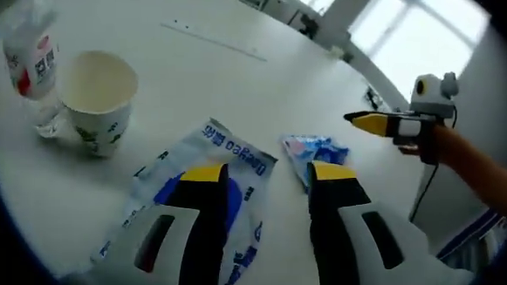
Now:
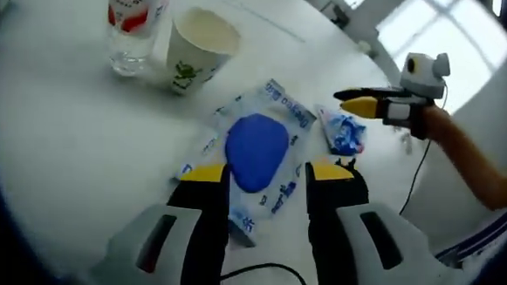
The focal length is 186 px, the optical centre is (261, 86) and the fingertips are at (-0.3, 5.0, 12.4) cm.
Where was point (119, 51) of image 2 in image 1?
[32, 113]
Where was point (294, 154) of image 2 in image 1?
[250, 211]
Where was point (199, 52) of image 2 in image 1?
[83, 115]
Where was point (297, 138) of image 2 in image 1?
[252, 190]
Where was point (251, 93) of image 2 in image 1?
[183, 144]
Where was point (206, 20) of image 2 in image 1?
[97, 66]
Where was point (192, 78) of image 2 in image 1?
[94, 141]
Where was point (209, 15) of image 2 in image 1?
[104, 57]
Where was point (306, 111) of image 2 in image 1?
[261, 153]
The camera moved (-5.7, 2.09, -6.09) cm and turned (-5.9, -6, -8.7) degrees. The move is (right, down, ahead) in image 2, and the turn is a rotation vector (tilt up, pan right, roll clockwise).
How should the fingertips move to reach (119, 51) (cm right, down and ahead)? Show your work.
In image 1: (32, 113)
Lens distortion: too large to triangulate
Depth ~ 13.6 cm
Right of the camera ~ -13.5 cm
Down from the camera ~ -3.3 cm
Offset = (right, down, depth) - fingertips = (-13.5, -3.3, 13.6) - (-0.3, 5.0, 12.4) = (-13.2, -8.3, 1.2) cm
Would closing now pinch that exact spot? no
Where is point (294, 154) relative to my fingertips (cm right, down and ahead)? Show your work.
In image 1: (250, 211)
Lens distortion: too large to triangulate
Depth ~ 23.8 cm
Right of the camera ~ 4.5 cm
Down from the camera ~ 9.3 cm
Offset = (right, down, depth) - fingertips = (4.5, 9.3, 23.8) - (-0.3, 5.0, 12.4) = (4.8, 4.3, 11.4) cm
Would closing now pinch that exact spot? no
